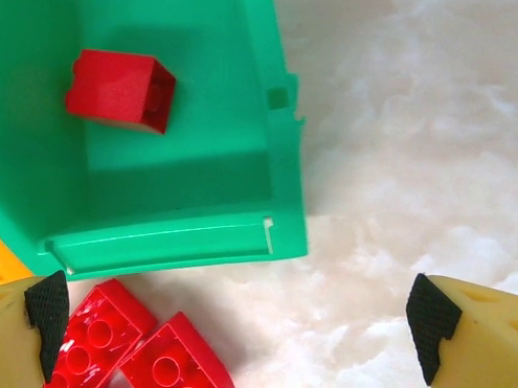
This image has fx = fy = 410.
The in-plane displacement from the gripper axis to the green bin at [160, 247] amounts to 3.1 centimetres left and 4.2 centimetres down.
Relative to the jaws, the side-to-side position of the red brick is 5.2 centimetres left.
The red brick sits 18.8 centimetres from the camera.
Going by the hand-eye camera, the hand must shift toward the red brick up.
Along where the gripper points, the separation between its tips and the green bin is 6.7 centimetres.
